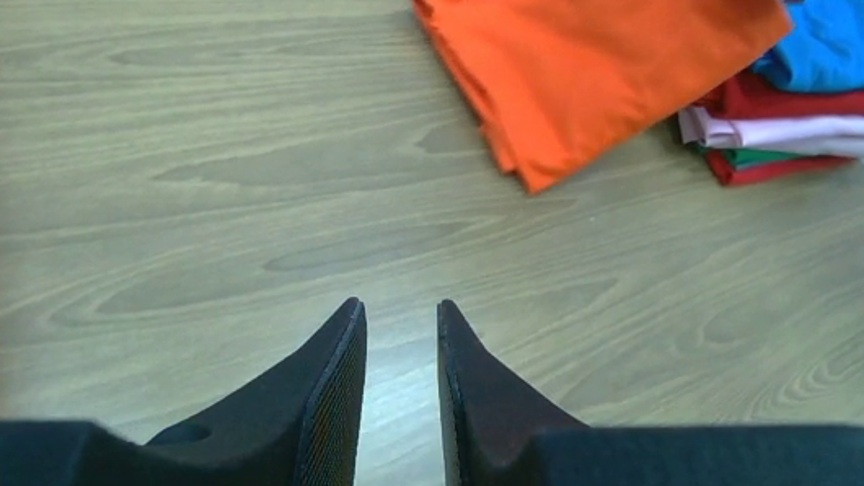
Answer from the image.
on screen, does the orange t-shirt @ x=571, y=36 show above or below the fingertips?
above
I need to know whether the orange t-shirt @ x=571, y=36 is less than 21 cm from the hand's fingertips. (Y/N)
N
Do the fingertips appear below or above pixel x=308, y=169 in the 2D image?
below
